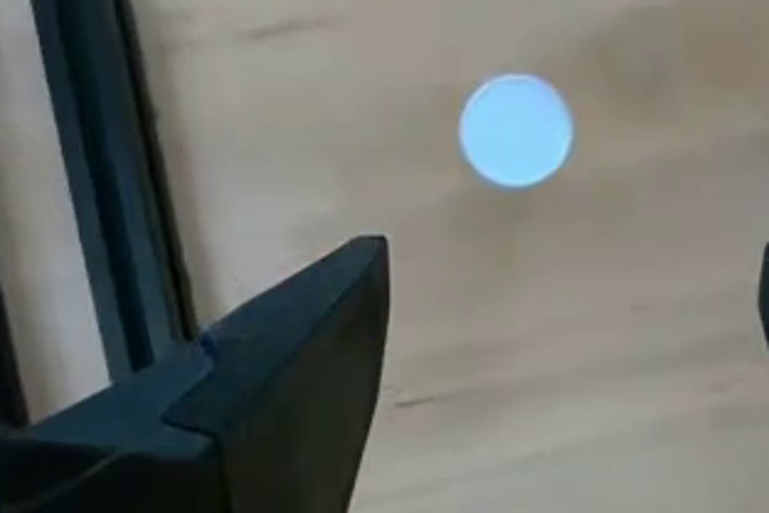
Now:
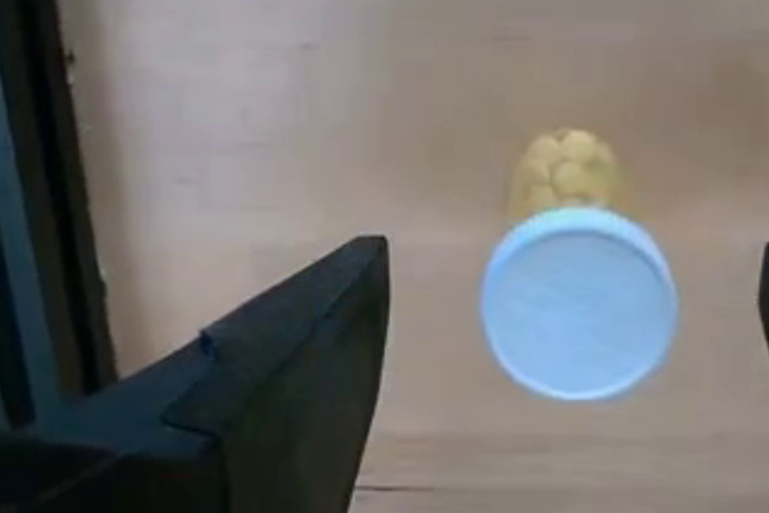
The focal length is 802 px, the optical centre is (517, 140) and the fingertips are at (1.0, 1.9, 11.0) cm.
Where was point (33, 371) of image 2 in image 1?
[147, 329]
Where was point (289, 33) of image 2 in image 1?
[303, 68]
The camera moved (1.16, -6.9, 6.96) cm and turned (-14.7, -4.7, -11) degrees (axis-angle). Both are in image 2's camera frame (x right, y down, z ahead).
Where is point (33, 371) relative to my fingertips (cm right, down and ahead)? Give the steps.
Same point in image 1: (147, 329)
Lens distortion: small
Without the rotation = (147, 329) rotated by (14.7, 4.7, 11) degrees = (221, 54)
Shift in y = 54 - 371 = -317 px
Pixels from centre = 54 - 140 = -86 px
Depth = (focal length · move down - pixels from centre · move ahead) / shift = (802 · (-6.9) - (-86) · 6.96) / (-317) = (-5533.8 - (-598.56)) / (-317) = -4935.24 / (-317) = 15.6 cm
Right of the camera = (x - centre x) · depth / focal length = (33 - 517) · 15.6 / 802 = -9.4 cm
Down from the camera = (y - centre y) · depth / focal length = (371 - 140) · 15.6 / 802 = 4.5 cm
Offset = (right, down, depth) - fingertips = (-9.4, 4.5, 15.6) - (1.0, 1.9, 11.0) = (-10.4, 2.6, 4.6) cm
Between the fingers? no
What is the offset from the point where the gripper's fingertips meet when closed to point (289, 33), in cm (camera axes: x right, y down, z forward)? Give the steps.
Same point in image 1: (303, 68)
Lens distortion: small
Without the rotation = (303, 68) rotated by (14.7, 4.7, 11) degrees = (399, -181)
Shift in y = -181 - 33 = -214 px
Pixels from centre = -181 - 140 = -321 px
Depth = (focal length · move down - pixels from centre · move ahead) / shift = (802 · (-6.9) - (-321) · 6.96) / (-214) = (-5533.8 - (-2234.16)) / (-214) = -3299.64 / (-214) = 15.4 cm
Right of the camera = (x - centre x) · depth / focal length = (289 - 517) · 15.4 / 802 = -4.4 cm
Down from the camera = (y - centre y) · depth / focal length = (33 - 140) · 15.4 / 802 = -2.1 cm
Offset = (right, down, depth) - fingertips = (-4.4, -2.1, 15.4) - (1.0, 1.9, 11.0) = (-5.4, -4.0, 4.4) cm
Between the fingers? no
